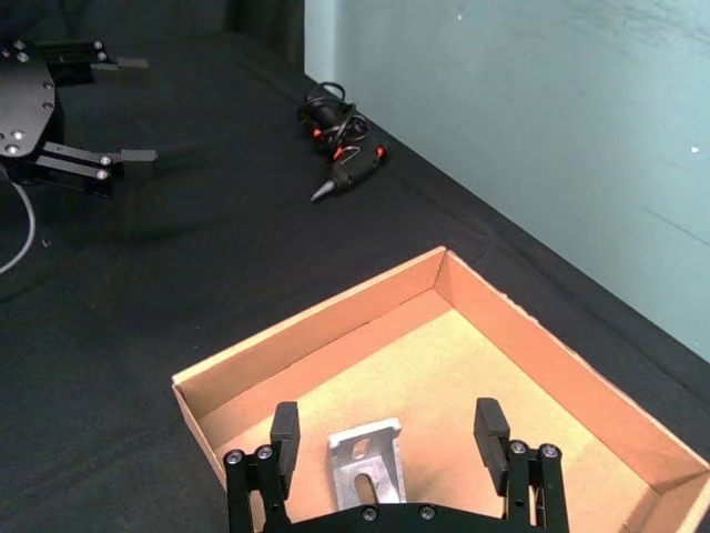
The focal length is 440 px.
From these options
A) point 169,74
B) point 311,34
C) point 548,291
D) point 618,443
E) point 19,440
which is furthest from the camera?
point 311,34

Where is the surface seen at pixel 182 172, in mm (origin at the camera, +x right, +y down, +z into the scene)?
(-161, -89, 408)

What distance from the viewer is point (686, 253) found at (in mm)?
556

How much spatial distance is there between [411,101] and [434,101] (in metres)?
0.064

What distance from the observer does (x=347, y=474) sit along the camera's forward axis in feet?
0.754

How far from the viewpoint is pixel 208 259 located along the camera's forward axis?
33.4 centimetres

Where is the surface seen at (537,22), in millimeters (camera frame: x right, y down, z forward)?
(258, -344, 608)

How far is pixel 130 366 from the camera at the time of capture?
10.31 inches

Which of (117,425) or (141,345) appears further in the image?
(141,345)

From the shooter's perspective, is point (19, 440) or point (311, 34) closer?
point (19, 440)

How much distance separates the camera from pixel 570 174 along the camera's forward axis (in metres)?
0.644

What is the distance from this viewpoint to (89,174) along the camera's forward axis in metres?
0.240

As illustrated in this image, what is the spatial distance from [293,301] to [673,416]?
270mm

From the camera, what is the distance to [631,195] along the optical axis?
58.4cm

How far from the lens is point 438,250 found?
31.4cm

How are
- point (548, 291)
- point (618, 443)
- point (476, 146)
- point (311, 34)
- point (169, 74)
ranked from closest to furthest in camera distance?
point (618, 443)
point (548, 291)
point (169, 74)
point (476, 146)
point (311, 34)

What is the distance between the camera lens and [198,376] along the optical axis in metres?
0.223

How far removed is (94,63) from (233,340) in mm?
198

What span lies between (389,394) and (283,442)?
137 millimetres

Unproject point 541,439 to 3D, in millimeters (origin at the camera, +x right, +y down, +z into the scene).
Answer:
(114, 104, 262)

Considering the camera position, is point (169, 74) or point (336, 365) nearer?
point (336, 365)

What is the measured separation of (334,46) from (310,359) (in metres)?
0.904

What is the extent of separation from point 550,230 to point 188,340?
0.610 m
